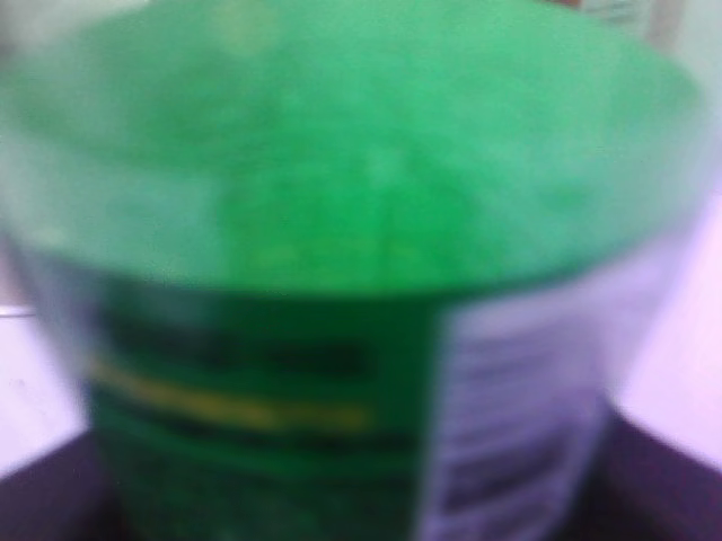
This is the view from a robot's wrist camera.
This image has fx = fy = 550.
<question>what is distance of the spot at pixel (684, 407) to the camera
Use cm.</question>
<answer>16.5 centimeters.</answer>
